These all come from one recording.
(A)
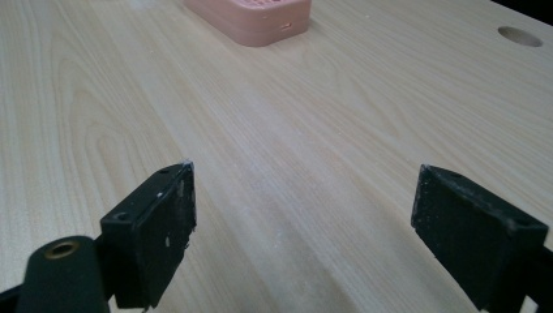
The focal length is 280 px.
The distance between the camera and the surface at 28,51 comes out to 21.4 cm.
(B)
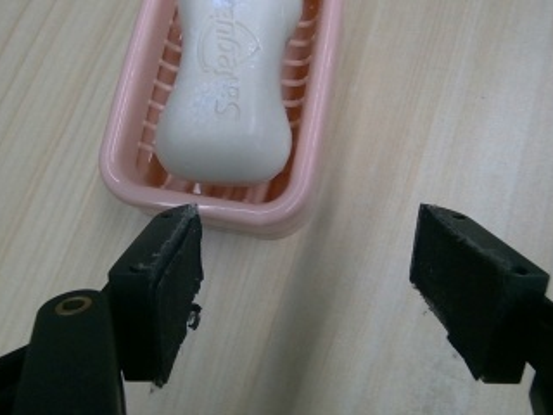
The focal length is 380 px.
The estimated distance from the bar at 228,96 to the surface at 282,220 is 4.8 cm.
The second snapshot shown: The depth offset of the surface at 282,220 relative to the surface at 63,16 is -6.2 cm.
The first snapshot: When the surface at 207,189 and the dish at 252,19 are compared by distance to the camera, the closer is the surface at 207,189.
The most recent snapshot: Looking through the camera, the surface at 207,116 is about 12.9 cm away.
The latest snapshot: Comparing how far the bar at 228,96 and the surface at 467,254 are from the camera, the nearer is the surface at 467,254.
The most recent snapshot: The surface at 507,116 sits 17.1 cm from the camera.
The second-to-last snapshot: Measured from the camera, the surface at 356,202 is 15.6 cm away.
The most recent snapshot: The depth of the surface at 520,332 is 7.0 cm.
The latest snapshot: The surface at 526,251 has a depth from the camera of 15.9 cm.
